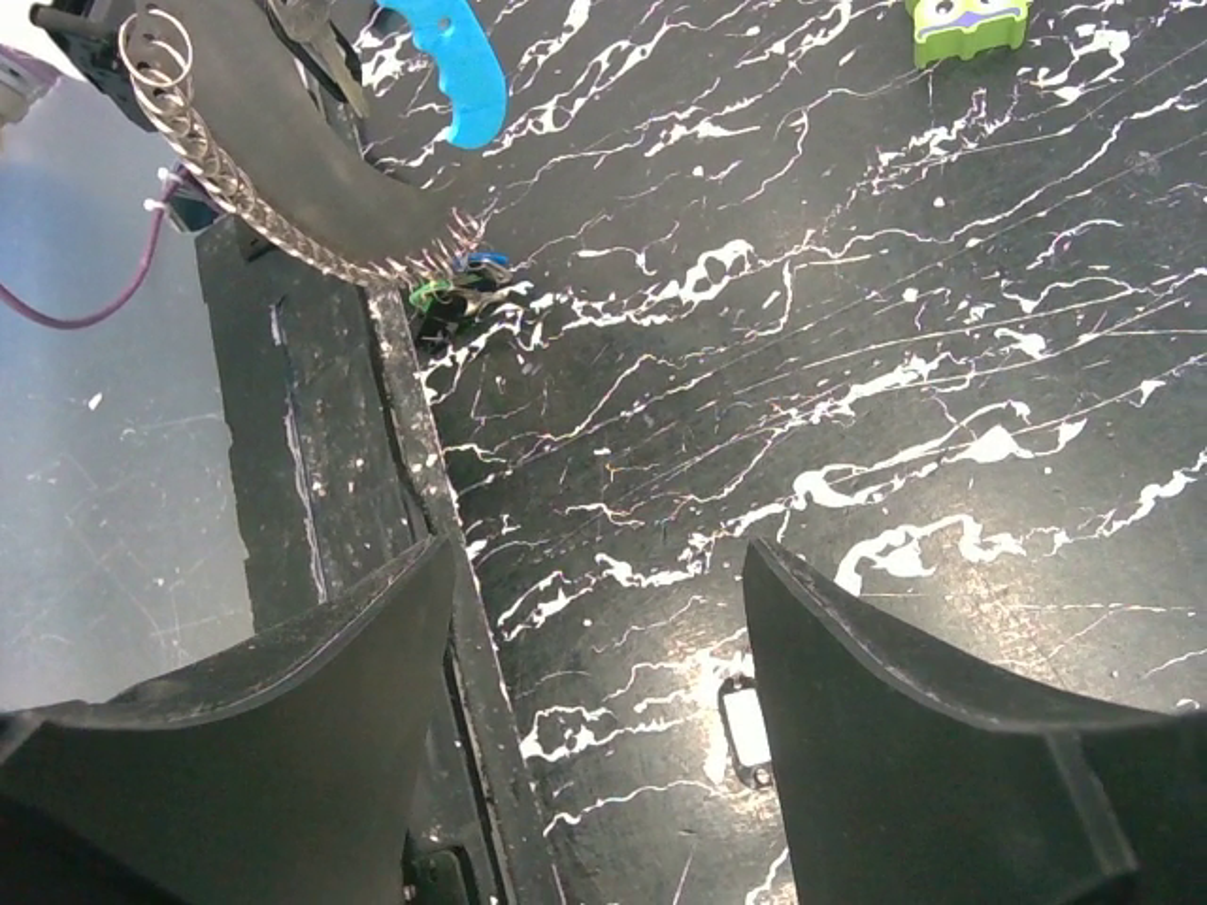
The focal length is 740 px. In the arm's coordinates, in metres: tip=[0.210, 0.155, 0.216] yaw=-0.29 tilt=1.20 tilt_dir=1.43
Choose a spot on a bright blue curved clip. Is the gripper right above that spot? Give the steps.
Bright blue curved clip: at (455, 55)
Where the gripper would land: (767, 632)
Gap right in the image ≈ -0.081 m
Gap up in the image ≈ 0.212 m
Image right, in the arm's axes = (cos(yaw), sin(yaw)) = (cos(-0.29), sin(-0.29)) = (0.958, -0.286)
Image up, in the arm's axes = (-sin(yaw), cos(yaw)) = (0.286, 0.958)
Move = gap right × image right + gap up × image up = -0.081 × (0.958, -0.286) + 0.212 × (0.286, 0.958) = (-0.017, 0.226) m
Target = tip + move = (0.210, 0.155) + (-0.017, 0.226) = (0.193, 0.381) m
Distance to move = √((-0.017)² + 0.226²) = 0.227 m
Lined up (within 0.02 m)? 0.227 ≥ 0.02, so no
